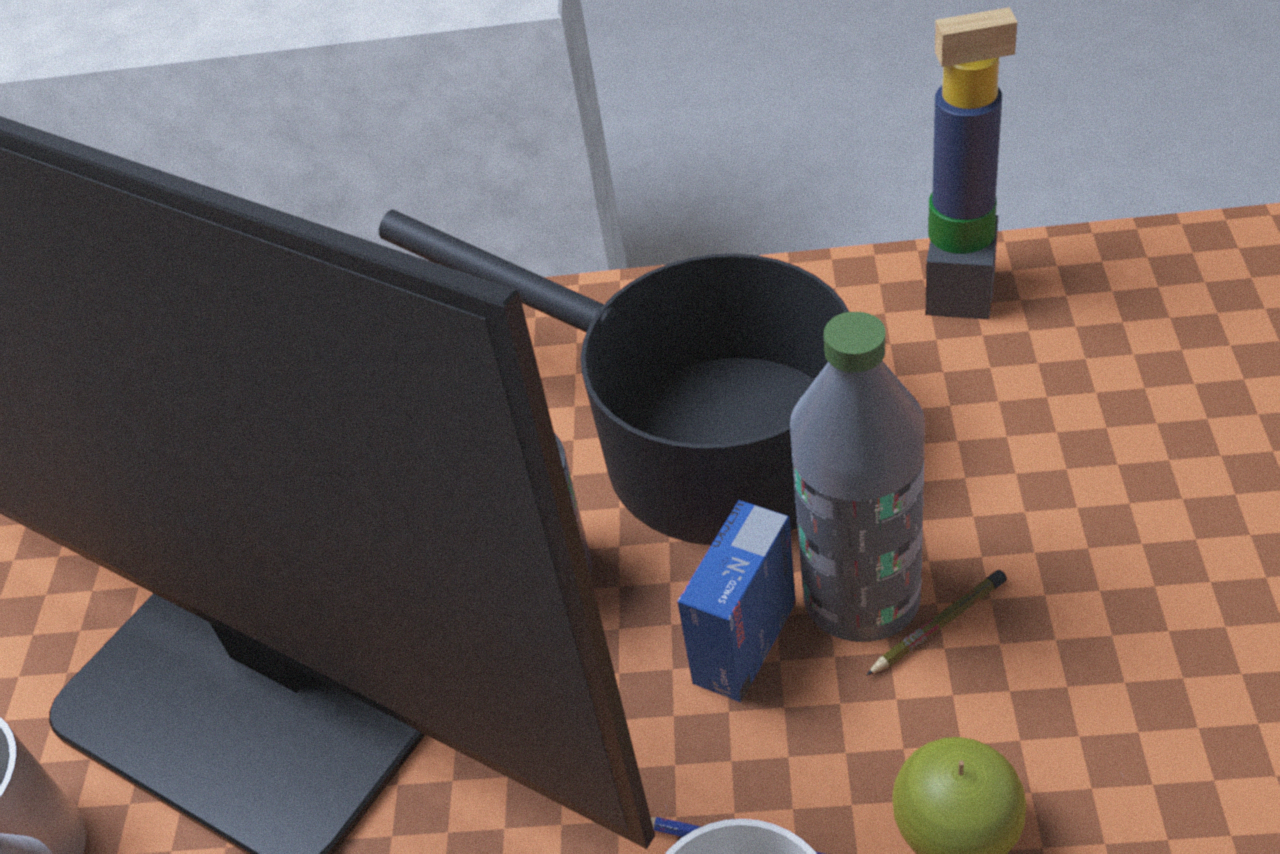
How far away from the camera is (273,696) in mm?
868

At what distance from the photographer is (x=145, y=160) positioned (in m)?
1.906

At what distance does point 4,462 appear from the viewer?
0.828 metres

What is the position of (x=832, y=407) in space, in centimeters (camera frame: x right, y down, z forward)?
(9.7, -1.0, 73.6)

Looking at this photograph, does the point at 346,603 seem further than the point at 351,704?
No

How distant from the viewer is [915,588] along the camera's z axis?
0.841 metres

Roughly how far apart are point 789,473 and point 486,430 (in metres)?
0.399

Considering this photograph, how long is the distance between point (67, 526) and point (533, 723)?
34.5 cm

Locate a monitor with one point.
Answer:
(294, 505)

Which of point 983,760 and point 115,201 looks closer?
point 115,201

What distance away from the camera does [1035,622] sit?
2.780 feet

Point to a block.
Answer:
(960, 282)

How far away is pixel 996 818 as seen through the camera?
0.714 meters

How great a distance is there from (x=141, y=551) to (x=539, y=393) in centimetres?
41.4

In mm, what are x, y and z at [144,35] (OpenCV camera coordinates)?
(-624, -493, 1845)

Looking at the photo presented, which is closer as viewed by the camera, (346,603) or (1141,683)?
(346,603)

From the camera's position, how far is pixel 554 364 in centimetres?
104.3

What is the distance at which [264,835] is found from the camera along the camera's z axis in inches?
31.71

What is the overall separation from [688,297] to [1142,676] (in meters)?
0.371
